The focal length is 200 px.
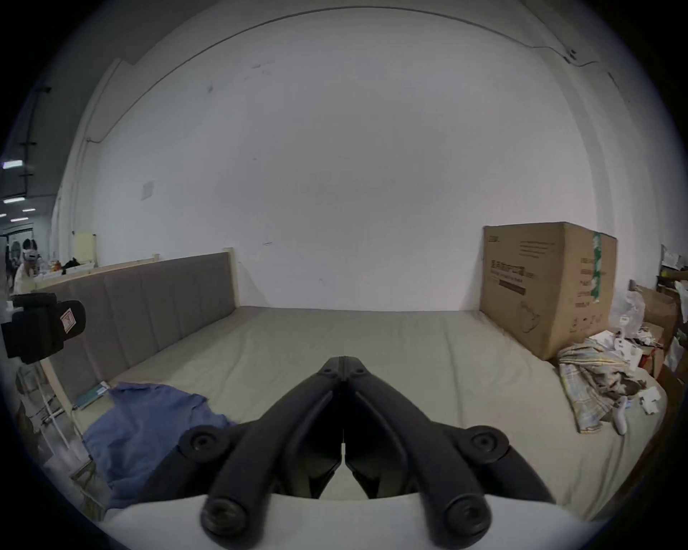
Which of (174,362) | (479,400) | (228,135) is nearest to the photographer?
(479,400)

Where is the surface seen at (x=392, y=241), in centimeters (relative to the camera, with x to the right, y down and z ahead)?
(25.9, -18.1, 104.4)

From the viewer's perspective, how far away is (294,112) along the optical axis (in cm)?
96.9

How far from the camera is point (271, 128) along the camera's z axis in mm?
1002

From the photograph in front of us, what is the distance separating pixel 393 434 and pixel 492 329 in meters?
0.985

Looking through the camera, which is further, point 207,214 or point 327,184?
point 207,214

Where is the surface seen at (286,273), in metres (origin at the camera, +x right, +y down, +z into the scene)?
(-0.333, -0.012, 1.143)

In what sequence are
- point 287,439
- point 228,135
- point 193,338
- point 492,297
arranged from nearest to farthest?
1. point 287,439
2. point 193,338
3. point 492,297
4. point 228,135

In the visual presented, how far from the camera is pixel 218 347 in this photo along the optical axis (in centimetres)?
66.6

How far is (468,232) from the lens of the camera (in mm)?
982

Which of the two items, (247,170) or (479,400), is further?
(247,170)

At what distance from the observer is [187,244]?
1.204m

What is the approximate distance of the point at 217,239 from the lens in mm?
1163

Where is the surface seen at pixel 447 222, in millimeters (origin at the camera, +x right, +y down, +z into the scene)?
(564, -289, 990)

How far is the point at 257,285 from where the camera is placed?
1.180 meters

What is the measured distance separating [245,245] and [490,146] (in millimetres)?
1637

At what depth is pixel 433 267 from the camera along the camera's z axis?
3.413 ft

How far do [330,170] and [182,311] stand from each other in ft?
3.377

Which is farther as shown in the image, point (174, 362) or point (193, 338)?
point (193, 338)

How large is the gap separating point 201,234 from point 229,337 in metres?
0.848

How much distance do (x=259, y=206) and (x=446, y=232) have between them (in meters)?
1.071

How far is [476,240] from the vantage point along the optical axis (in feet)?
3.224

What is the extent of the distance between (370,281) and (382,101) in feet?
3.545
